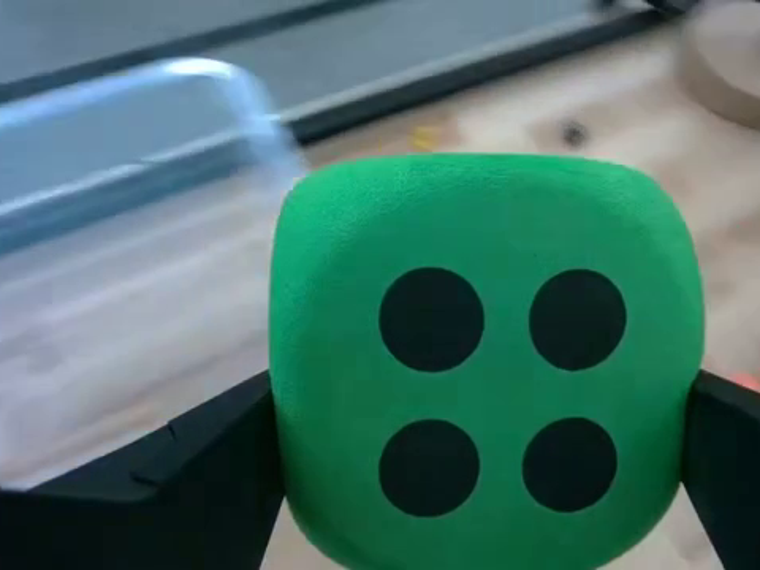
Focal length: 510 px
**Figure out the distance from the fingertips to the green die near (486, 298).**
roughly 1.3 in

